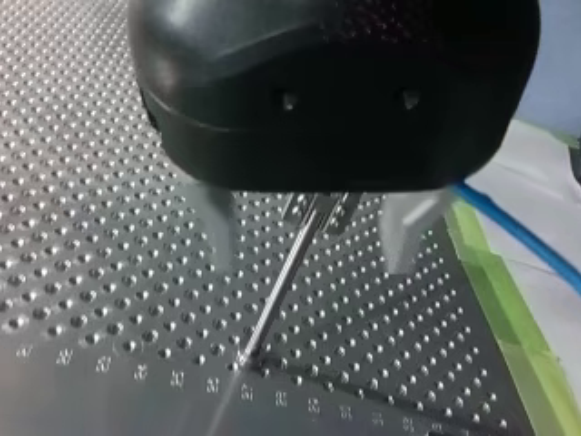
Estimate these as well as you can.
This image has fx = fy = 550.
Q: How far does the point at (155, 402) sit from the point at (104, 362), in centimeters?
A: That's roughly 3.5 cm.
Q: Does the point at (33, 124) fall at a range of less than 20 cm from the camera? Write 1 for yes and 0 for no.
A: 0
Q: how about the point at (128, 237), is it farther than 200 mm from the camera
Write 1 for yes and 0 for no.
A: 1
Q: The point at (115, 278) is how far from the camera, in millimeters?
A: I'd say 338 mm.
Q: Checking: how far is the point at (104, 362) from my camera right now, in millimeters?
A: About 289 mm.
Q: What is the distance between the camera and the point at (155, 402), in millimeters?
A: It's 281 mm away.
